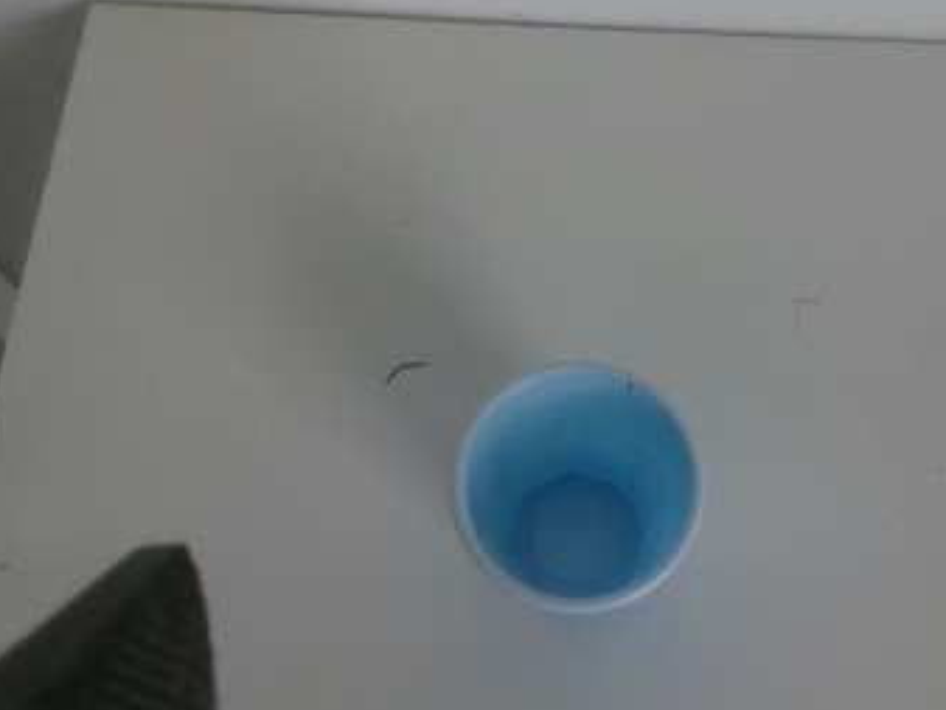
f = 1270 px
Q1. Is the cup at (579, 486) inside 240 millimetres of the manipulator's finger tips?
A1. no

